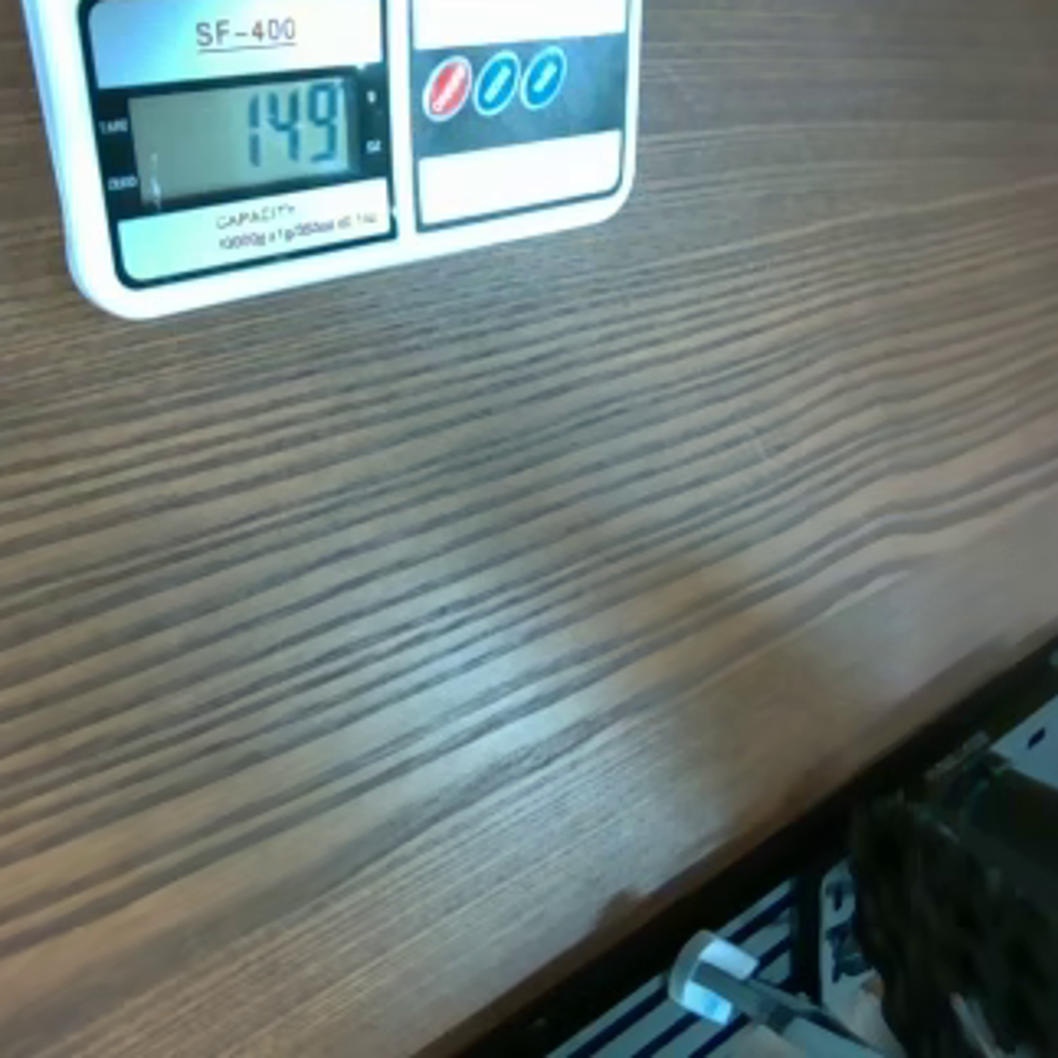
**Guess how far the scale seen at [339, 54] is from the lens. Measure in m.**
~0.219m

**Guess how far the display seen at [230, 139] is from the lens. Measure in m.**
~0.212m

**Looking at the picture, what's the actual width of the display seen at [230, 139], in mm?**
~19mm

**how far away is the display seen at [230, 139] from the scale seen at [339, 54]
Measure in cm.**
~3.0cm

